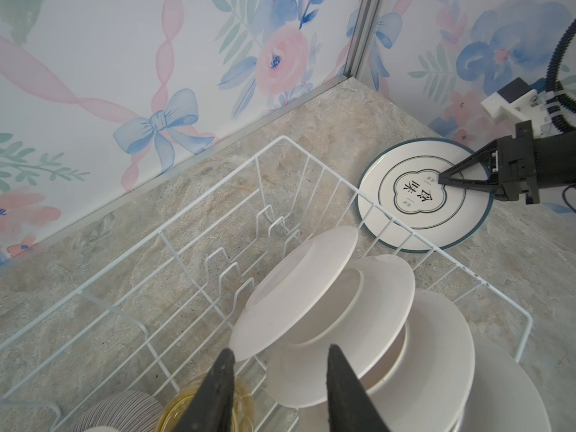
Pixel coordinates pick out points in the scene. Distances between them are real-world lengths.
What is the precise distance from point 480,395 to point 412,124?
0.509 metres

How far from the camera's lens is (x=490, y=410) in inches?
6.41

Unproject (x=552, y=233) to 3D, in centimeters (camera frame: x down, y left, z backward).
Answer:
(2.8, -45.3, -43.8)

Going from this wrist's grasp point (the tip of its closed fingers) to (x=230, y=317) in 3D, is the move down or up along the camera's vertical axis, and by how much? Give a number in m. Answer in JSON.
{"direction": "down", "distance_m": 0.075}

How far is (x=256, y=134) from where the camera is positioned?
496 millimetres

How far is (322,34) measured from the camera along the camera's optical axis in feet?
1.746

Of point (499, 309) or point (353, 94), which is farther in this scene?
point (353, 94)

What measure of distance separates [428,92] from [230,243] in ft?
1.786

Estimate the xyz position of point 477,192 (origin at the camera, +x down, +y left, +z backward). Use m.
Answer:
(-0.031, -0.273, -0.364)

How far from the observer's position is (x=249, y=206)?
41.1 cm

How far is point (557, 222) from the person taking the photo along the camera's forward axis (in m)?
0.451

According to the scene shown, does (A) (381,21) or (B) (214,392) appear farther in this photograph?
(A) (381,21)

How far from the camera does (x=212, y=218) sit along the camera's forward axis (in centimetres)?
39.3

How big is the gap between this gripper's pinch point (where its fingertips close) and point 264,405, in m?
0.242

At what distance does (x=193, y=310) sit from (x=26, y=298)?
0.742 feet

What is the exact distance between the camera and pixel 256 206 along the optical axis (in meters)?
0.413

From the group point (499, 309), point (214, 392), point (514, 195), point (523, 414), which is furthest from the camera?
point (499, 309)

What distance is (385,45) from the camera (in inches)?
23.22

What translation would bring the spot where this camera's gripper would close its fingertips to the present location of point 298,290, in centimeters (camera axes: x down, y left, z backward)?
(0.4, -1.3, -10.4)

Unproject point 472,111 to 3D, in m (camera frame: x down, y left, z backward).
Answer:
(-0.203, -0.381, -0.528)

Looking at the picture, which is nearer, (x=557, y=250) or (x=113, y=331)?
(x=113, y=331)

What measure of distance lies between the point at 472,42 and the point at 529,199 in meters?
0.319

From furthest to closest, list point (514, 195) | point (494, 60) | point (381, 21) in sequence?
1. point (381, 21)
2. point (494, 60)
3. point (514, 195)

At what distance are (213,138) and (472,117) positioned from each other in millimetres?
543

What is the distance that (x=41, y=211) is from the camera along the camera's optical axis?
0.340m

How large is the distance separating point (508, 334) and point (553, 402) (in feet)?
0.247

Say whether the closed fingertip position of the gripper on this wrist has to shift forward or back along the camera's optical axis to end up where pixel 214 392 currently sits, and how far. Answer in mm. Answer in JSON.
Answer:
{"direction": "back", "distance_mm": 24}
